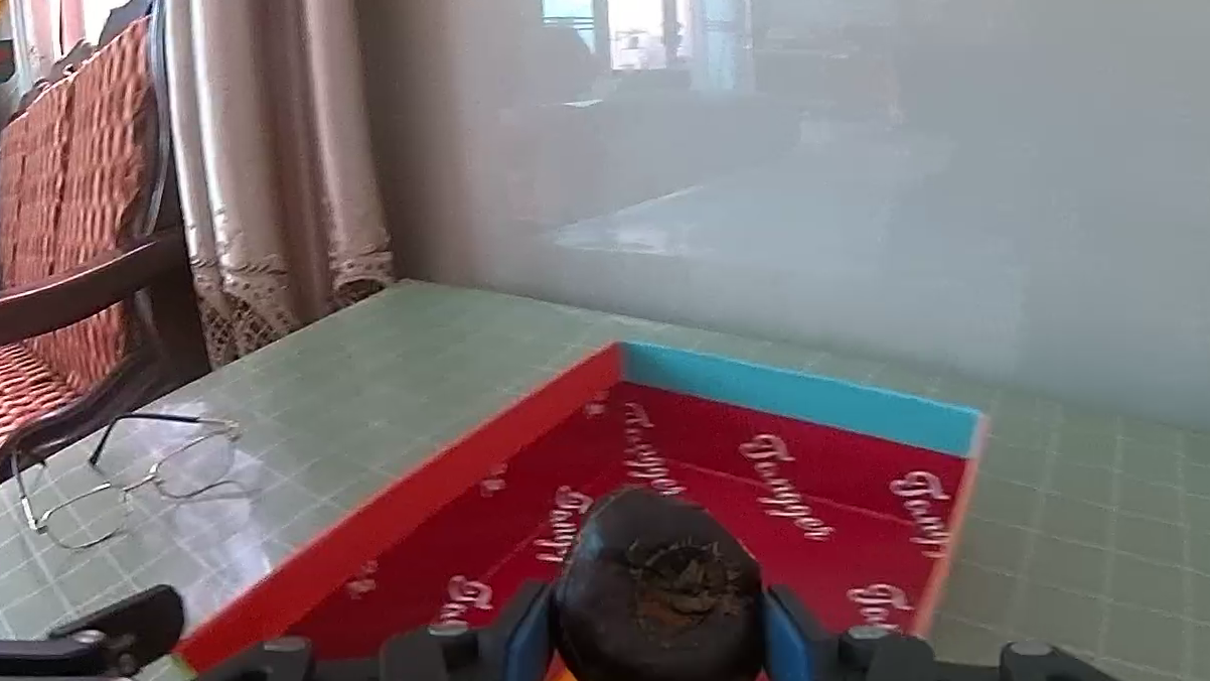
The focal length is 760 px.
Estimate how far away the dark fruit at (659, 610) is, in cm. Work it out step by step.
Real size ≈ 3.5 cm
Opposite edges: (565, 567), (762, 657)
Apparent size = √((762 − 565)² + (657 − 567)²) = 217 px
Depth = focal length × real size / apparent size = 760 × 3.5 / 217 = 12.3 cm
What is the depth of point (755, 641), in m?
0.117
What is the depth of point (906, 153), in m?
0.424
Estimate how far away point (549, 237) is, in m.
0.608
